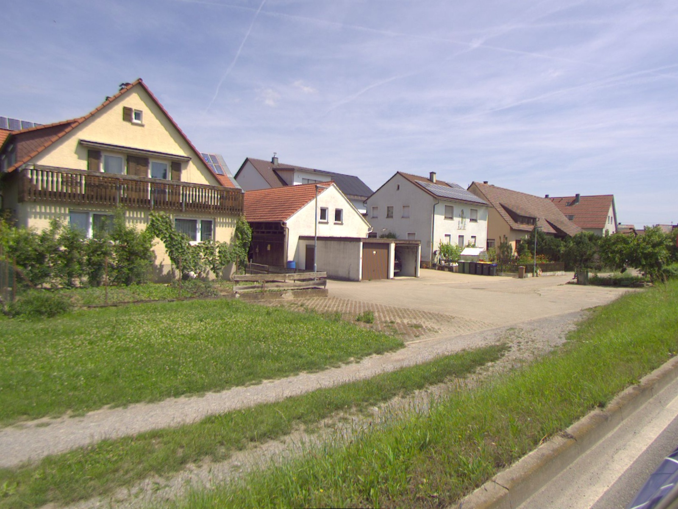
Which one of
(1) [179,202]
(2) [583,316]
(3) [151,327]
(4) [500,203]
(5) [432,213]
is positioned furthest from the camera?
(4) [500,203]

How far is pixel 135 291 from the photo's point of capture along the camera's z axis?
14.5 meters

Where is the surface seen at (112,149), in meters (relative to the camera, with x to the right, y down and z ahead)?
(-10.41, -4.68, 19.37)

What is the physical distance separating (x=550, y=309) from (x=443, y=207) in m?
27.6

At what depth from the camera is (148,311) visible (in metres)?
10.7

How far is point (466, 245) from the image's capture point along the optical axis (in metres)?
42.3

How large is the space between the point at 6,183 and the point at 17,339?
14325 millimetres

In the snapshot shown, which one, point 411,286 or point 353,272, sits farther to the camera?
point 353,272

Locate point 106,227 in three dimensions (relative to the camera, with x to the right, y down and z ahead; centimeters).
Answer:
(-997, -112, 1810)

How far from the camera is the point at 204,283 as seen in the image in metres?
17.4

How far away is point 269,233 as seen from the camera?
30.0 m

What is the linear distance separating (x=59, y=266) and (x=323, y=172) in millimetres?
33223

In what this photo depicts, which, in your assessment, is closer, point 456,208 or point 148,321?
point 148,321

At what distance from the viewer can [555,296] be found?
19.2 meters

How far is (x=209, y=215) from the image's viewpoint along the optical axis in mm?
20792

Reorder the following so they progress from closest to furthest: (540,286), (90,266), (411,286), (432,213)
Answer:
(90,266)
(411,286)
(540,286)
(432,213)

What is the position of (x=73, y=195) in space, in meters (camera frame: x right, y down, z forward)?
(-10.53, -2.24, 16.69)

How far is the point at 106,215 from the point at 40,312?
9.38 m

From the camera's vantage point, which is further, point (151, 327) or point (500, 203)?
point (500, 203)

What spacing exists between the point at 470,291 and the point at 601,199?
7070 centimetres

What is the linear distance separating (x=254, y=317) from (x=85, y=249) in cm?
955

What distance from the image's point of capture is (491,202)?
52.7 metres

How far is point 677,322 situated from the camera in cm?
769
